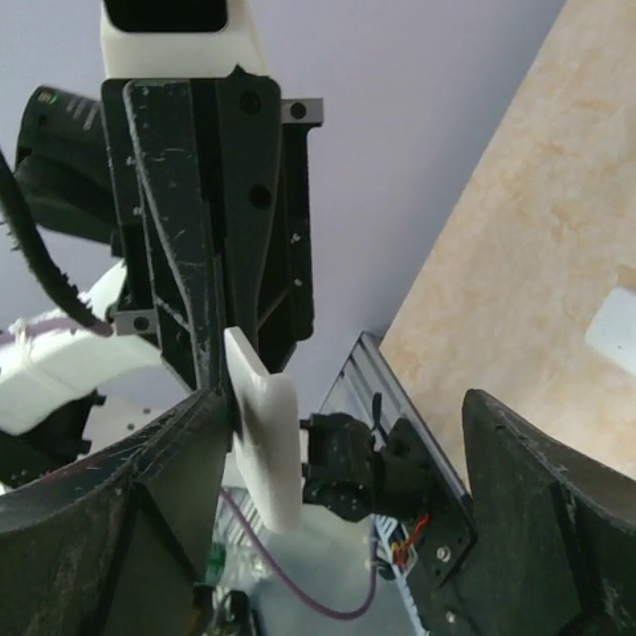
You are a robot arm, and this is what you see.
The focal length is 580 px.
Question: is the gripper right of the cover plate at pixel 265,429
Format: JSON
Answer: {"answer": true}

